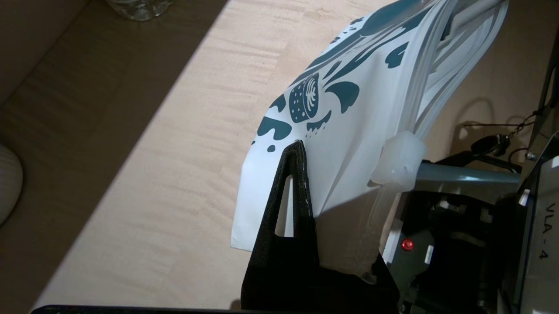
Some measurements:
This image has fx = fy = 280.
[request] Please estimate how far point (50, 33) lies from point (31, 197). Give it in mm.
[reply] 169 mm
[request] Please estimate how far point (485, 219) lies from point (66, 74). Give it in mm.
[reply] 887 mm
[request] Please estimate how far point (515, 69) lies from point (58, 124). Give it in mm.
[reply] 1449 mm
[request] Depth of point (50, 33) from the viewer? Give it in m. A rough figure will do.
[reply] 0.28 m
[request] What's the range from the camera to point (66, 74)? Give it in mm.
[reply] 272 mm
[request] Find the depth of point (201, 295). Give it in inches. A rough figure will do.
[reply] 7 in
